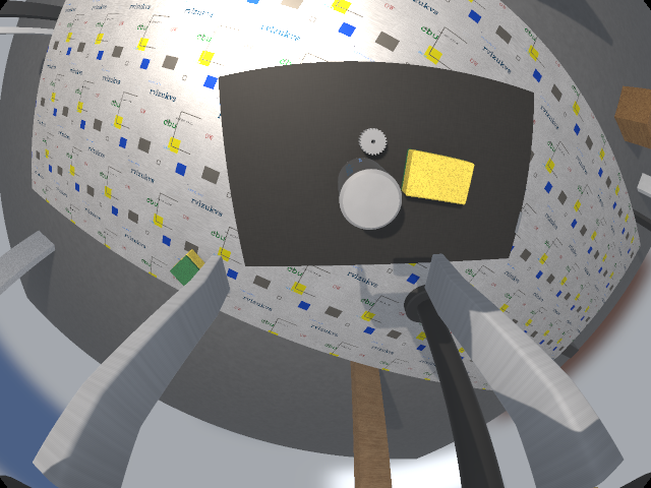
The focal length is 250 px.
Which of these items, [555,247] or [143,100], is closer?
[143,100]

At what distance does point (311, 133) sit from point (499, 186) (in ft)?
1.11

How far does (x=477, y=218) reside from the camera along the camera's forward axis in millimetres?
394

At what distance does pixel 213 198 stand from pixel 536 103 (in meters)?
0.61

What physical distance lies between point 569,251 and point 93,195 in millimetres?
1162

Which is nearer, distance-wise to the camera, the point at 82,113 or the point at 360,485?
the point at 82,113

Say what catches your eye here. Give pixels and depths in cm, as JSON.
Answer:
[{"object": "sponge", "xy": [436, 177], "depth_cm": 33.6}, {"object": "can", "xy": [368, 194], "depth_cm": 27.5}, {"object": "gear", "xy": [376, 141], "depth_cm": 32.8}]

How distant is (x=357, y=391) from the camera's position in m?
1.55

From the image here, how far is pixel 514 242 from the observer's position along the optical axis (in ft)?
1.35

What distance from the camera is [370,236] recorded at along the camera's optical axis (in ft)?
1.38

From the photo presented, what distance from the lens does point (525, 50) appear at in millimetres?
241

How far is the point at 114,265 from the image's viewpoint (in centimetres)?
164.6

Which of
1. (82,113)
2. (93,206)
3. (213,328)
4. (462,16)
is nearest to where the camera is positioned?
(462,16)

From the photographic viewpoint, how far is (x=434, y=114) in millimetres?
321

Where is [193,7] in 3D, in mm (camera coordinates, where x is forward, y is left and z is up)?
(237, 218, 392)

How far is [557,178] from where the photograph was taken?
13.47 inches

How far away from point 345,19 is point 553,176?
0.48 meters

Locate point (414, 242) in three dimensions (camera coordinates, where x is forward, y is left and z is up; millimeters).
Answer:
(421, -157, 3)
